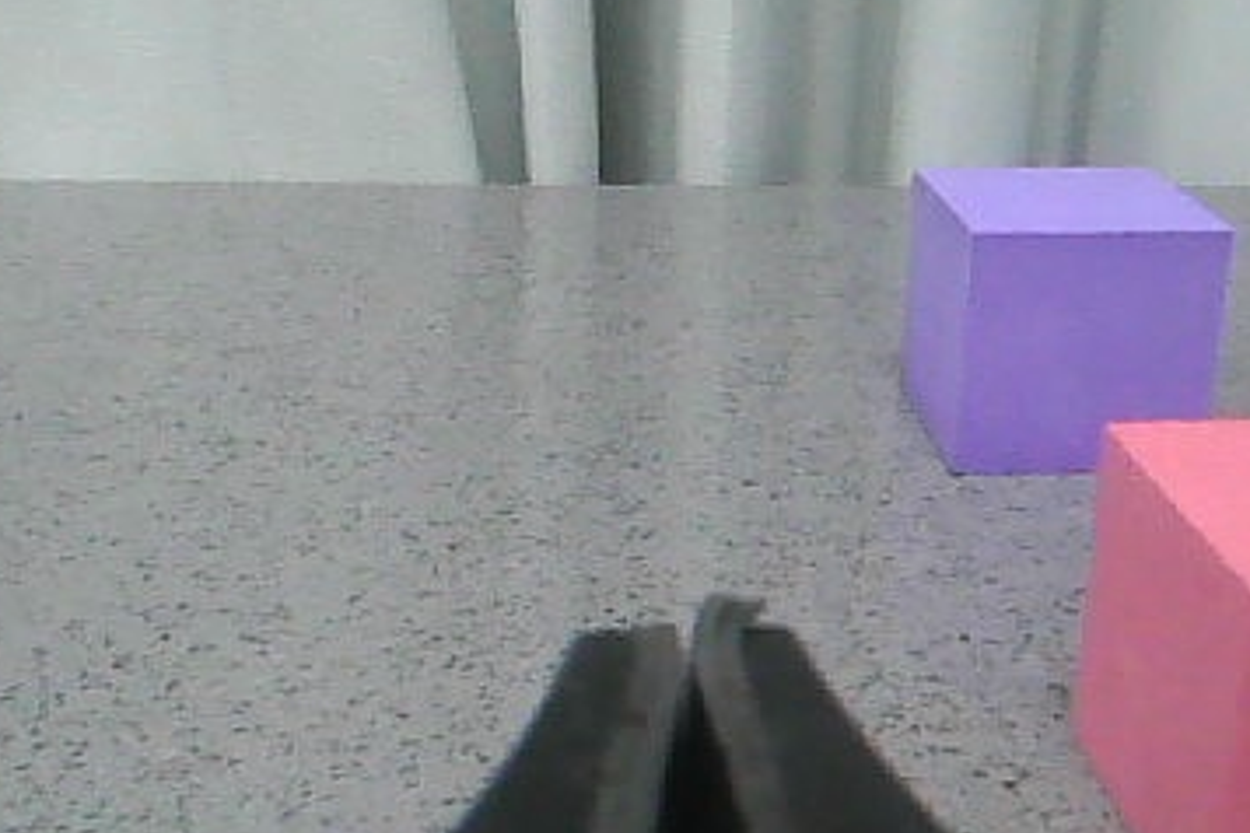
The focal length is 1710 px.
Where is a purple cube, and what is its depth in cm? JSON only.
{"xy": [1069, 288], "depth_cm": 39.0}
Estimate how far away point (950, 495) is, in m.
0.394
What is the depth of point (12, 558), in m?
0.355
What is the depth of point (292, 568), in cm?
35.3
